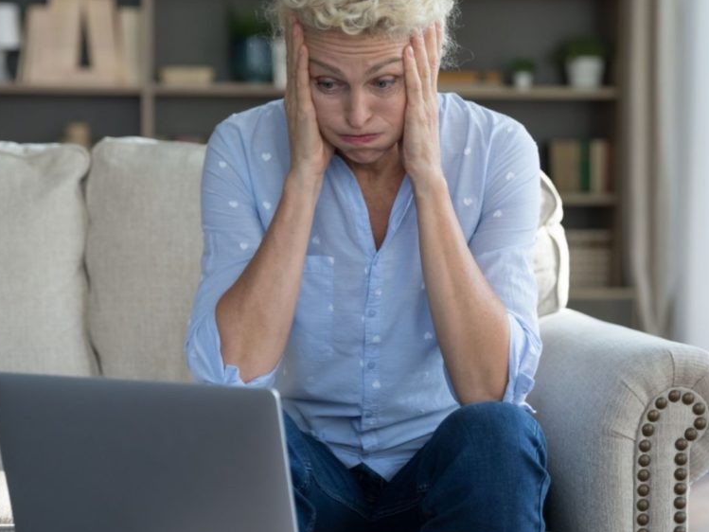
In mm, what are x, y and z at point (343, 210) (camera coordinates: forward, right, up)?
(1820, -16, 78)

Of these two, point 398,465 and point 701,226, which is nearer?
point 398,465

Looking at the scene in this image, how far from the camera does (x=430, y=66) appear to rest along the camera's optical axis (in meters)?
1.74

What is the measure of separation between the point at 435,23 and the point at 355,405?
53cm

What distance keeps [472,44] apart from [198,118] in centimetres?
119

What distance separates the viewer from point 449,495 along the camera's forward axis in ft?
5.02

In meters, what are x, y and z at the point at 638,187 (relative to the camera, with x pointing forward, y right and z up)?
(5.03, 1.11, 0.31)

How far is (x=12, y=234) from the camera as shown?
2246 millimetres

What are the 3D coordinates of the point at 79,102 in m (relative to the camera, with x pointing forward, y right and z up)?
(5.26, -1.12, 0.67)

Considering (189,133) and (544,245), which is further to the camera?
(189,133)

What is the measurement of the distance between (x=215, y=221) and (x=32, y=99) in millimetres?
3692

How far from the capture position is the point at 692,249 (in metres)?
4.71

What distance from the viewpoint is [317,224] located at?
1.83m

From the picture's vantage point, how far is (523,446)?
153cm

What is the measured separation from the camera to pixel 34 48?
16.6 feet

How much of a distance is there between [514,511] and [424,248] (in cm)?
38

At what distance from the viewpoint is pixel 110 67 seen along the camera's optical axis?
508 cm

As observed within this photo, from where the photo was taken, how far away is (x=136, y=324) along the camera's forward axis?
2.24 meters

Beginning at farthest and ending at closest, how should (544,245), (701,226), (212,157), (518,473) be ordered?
(701,226) → (544,245) → (212,157) → (518,473)

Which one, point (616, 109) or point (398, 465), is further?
point (616, 109)

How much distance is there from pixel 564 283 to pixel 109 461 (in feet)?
4.22

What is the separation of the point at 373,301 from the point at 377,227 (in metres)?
0.12

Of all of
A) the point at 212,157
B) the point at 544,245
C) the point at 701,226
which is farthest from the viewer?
the point at 701,226
